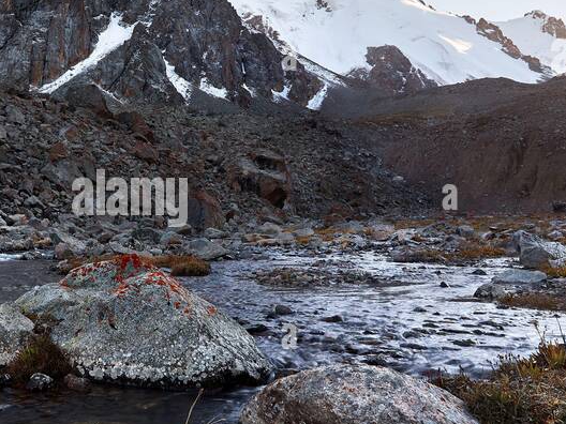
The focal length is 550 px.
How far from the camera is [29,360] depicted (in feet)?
23.9

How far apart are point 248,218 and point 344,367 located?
41723 millimetres

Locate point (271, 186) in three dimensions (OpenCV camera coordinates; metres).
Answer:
(-1.64, -2.29, 54.22)

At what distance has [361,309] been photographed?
13779 millimetres

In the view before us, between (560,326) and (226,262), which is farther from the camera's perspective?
(226,262)

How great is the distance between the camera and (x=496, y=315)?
13022 mm

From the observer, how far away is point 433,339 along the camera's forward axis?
34.9ft

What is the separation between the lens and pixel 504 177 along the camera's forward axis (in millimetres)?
66721

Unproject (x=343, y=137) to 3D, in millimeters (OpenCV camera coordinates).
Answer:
(7045, -10019, 82193)

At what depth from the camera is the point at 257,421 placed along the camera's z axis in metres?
5.80

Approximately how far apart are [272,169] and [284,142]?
1372 centimetres

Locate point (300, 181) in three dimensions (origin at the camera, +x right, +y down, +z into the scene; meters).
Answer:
(1.10, -3.12, 61.95)

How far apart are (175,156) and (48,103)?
41.1ft

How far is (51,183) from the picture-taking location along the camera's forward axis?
35673 millimetres

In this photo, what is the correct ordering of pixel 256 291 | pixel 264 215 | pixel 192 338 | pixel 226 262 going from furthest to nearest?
pixel 264 215
pixel 226 262
pixel 256 291
pixel 192 338

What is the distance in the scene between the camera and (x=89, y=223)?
3219 centimetres

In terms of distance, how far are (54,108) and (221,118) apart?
105 feet

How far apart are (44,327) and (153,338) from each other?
6.26 ft

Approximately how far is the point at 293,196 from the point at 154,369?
4974 cm

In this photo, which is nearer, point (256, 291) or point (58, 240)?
point (256, 291)

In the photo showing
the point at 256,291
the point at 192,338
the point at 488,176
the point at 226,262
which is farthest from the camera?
the point at 488,176

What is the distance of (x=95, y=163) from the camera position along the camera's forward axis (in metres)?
41.0
